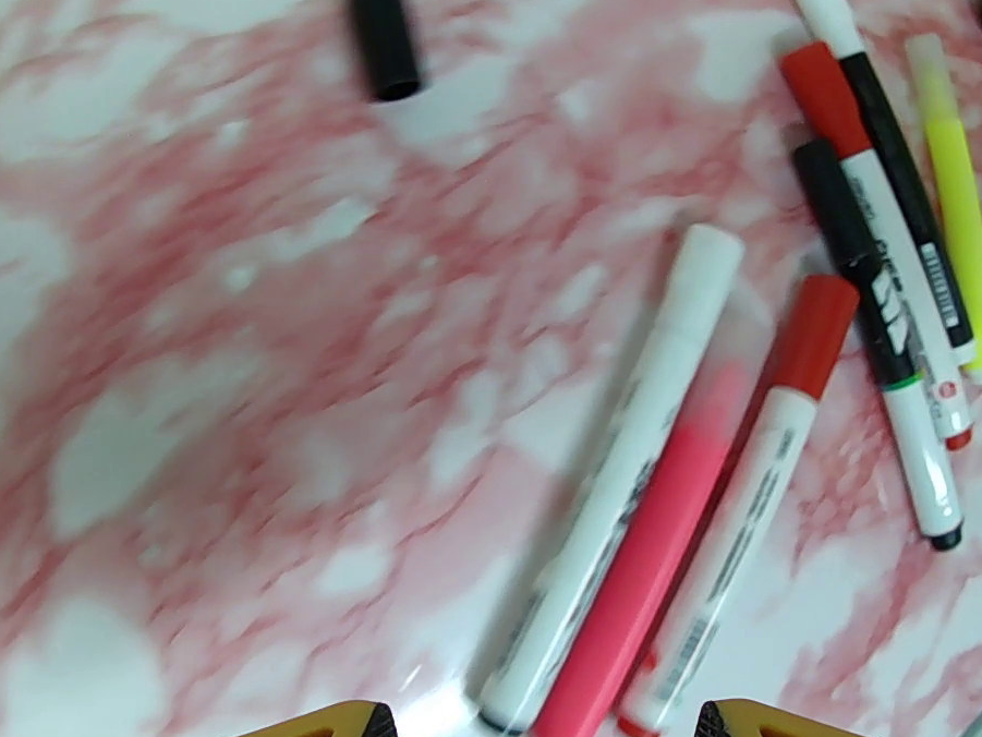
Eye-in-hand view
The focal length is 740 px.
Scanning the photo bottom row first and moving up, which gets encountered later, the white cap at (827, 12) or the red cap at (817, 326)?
The white cap
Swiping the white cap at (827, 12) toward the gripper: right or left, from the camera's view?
Left
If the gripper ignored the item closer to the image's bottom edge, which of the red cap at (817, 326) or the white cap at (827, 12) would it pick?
The white cap
